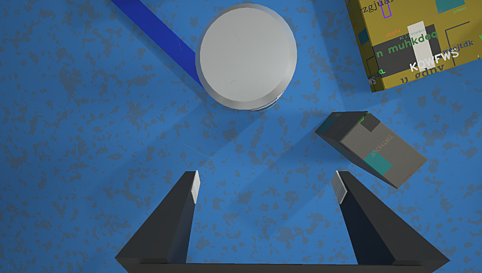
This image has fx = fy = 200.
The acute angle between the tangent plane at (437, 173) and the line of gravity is 90°.
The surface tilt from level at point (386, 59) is 0°.
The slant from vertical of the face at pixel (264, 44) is 90°.
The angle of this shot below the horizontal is 80°.
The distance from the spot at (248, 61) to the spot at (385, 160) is 121 millimeters.
